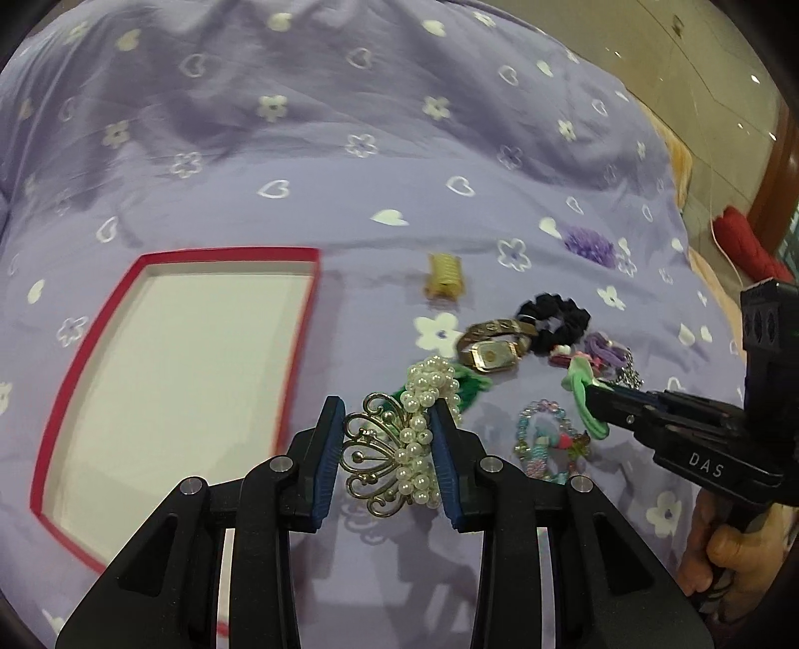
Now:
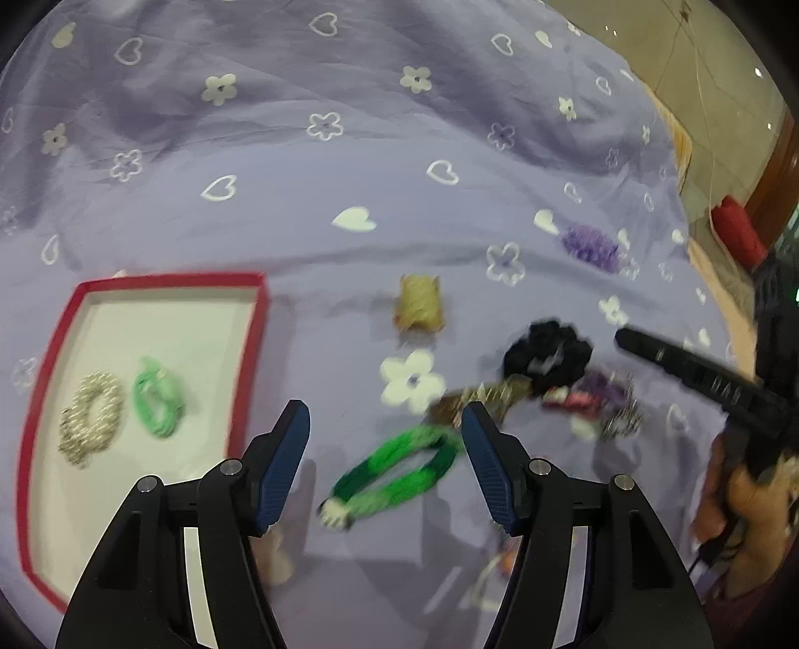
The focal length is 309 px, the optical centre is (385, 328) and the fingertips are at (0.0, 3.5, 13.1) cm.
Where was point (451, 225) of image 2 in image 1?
[468, 225]
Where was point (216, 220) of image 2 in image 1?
[271, 214]
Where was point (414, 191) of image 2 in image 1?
[436, 199]
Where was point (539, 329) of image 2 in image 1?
[543, 298]
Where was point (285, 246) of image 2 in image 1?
[333, 235]
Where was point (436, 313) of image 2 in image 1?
[458, 282]
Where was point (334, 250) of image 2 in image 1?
[373, 238]
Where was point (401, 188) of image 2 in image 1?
[426, 197]
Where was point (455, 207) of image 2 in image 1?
[471, 212]
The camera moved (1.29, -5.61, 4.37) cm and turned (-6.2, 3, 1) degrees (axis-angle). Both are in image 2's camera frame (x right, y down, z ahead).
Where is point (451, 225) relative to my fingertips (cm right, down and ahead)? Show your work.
Same point in image 1: (468, 225)
Lens distortion: too large to triangulate
Estimated depth ≈ 27.7 cm
Right of the camera ≈ 6.2 cm
Down from the camera ≈ -9.7 cm
Offset = (right, down, depth) - fingertips = (6.2, -9.7, 27.7) - (0.0, 3.5, 13.1) = (6.2, -13.2, 14.6) cm
Between the fingers? no
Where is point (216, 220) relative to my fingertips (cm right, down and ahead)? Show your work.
Same point in image 1: (271, 214)
Lens distortion: significant, but it mostly cancels in the depth
Without the rotation = (271, 214) rotated by (6.2, -3, -1) degrees = (244, 174)
Disparity in y = 174 - 220 = -46 px
Pixels from centre = 174 - 328 = -154 px
Depth = (focal length * move down - pixels from centre * move ahead) / disparity = (309 * (-5.61) - (-154) * 4.37) / (-46) = (-1733.49 - (-672.98)) / (-46) = -1060.51 / (-46) = 23.1 cm
Right of the camera ≈ -14.9 cm
Down from the camera ≈ -9.4 cm
Offset = (right, down, depth) - fingertips = (-14.9, -9.4, 23.1) - (0.0, 3.5, 13.1) = (-14.9, -12.9, 10.0) cm
Between the fingers? no
